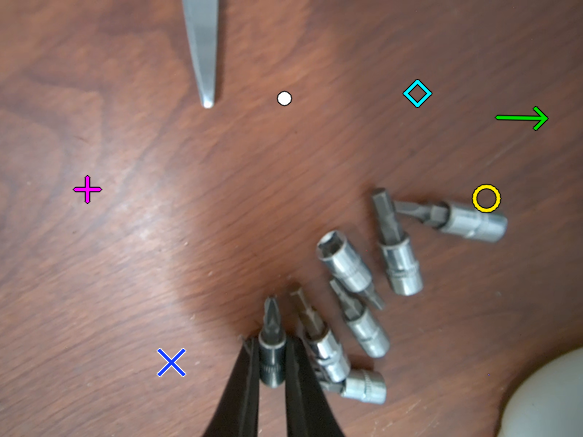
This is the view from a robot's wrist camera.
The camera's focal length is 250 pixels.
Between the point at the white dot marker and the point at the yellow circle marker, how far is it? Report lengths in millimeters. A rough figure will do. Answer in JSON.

{"value_mm": 75}

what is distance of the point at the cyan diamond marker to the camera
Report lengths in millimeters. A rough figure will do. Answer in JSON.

{"value_mm": 70}

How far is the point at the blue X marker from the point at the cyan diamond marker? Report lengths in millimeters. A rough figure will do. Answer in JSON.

{"value_mm": 118}

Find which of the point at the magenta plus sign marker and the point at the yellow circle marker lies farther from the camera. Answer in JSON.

{"value": "point at the yellow circle marker"}

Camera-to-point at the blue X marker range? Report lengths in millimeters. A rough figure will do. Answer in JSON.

{"value_mm": 92}

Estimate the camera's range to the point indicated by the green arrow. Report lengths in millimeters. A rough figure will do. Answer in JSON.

{"value_mm": 80}

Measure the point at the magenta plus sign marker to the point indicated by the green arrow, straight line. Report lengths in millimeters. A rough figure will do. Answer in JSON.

{"value_mm": 136}

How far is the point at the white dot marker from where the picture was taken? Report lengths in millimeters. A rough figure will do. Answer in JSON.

{"value_mm": 64}

